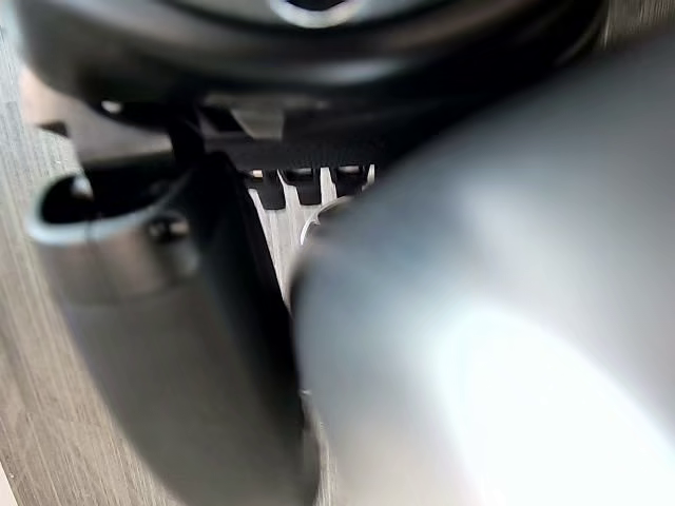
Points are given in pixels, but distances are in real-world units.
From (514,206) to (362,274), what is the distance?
2.9 cm

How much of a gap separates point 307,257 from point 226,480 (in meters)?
0.050

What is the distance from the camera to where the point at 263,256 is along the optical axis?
63 millimetres

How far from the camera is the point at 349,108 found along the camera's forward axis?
0.052 metres

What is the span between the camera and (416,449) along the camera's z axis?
59 mm

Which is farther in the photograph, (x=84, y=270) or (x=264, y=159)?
(x=264, y=159)

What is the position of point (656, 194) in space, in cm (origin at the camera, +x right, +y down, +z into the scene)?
(5.2, -1.1, 5.1)

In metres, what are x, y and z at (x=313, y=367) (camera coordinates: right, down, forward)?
(-0.006, 0.023, 0.068)

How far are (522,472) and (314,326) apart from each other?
0.145ft

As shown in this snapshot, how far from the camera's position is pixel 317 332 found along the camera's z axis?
0.217 feet

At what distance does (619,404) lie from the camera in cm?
4.9

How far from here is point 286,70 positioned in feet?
0.153

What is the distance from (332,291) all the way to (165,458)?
4.7 centimetres

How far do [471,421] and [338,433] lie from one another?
2.8 cm

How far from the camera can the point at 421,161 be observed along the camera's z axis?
2.48 inches

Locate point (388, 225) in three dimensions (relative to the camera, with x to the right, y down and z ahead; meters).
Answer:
(0.009, -0.006, 0.061)

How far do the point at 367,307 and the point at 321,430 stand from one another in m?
0.040

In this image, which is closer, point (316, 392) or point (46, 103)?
point (46, 103)

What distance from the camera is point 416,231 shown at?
0.193 feet

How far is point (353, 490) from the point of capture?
67 mm
